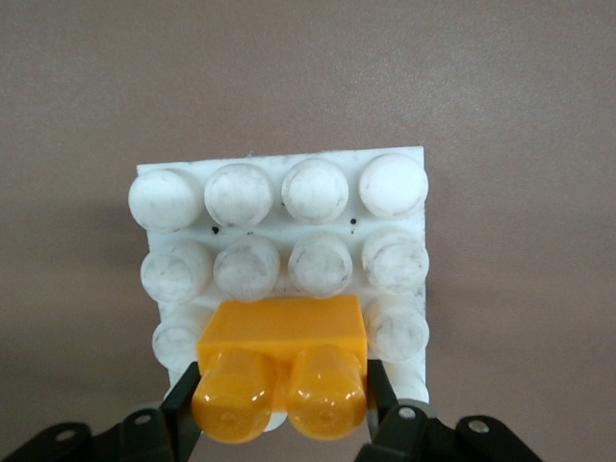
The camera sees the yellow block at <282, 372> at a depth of 5.2 inches.
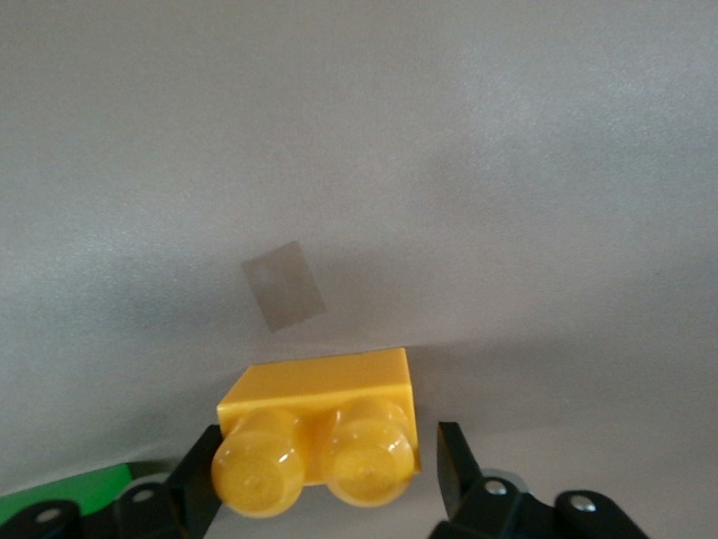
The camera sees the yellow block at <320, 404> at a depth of 5.3 inches.
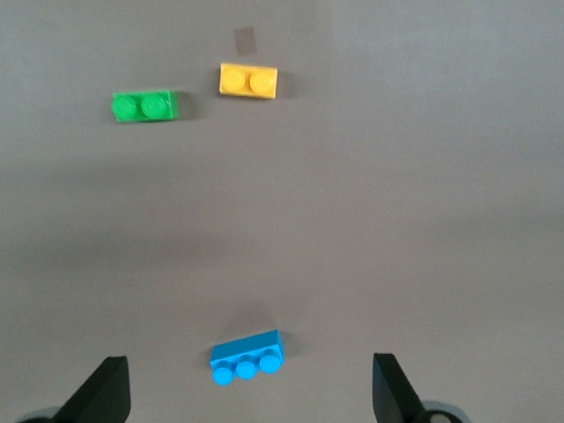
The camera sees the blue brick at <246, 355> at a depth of 21.3 inches.
